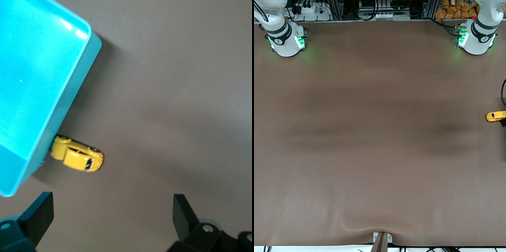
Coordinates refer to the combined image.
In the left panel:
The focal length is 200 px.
The longest measurement of the yellow beetle car at pixel (78,155) is around 4.2 in.
Measured across, the yellow beetle car at pixel (78,155) comes to 2.0 in.
Measured point to point, the yellow beetle car at pixel (78,155) and the teal bin at pixel (14,79) are 7.9 in apart.
